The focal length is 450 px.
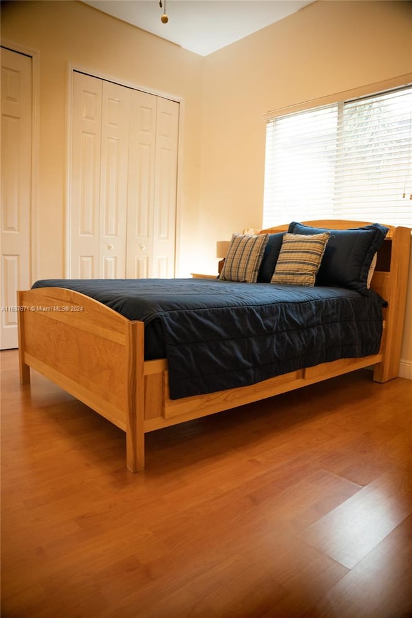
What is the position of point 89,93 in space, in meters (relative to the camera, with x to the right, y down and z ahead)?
(-1.00, -1.86, 3.85)

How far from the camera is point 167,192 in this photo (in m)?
4.50

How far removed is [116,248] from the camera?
164 inches

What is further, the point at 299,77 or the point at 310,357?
the point at 299,77

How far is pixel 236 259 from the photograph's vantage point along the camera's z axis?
3.24 metres

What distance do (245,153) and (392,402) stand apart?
2679 millimetres

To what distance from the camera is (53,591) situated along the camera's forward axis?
3.55ft

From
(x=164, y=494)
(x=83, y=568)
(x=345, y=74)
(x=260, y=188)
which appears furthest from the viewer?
(x=260, y=188)

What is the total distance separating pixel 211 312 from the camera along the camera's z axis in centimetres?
187

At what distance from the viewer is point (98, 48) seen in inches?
152

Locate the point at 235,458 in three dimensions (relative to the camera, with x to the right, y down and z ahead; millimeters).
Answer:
(124, 619, 1852)

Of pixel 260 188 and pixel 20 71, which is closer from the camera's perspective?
pixel 20 71

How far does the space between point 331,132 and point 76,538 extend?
10.9 ft

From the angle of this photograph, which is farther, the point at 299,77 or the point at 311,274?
the point at 299,77

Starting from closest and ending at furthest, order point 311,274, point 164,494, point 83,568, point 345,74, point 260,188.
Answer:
point 83,568, point 164,494, point 311,274, point 345,74, point 260,188

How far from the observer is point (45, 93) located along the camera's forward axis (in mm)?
3611

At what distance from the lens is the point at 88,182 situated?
3.91 metres

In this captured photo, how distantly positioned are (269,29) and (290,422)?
3.47 m

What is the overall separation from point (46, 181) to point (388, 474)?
10.8 feet

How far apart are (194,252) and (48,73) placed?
2115mm

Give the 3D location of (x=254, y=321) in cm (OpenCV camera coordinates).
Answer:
(22, 6, 203)

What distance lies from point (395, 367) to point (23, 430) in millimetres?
2401

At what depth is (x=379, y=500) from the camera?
61.1 inches
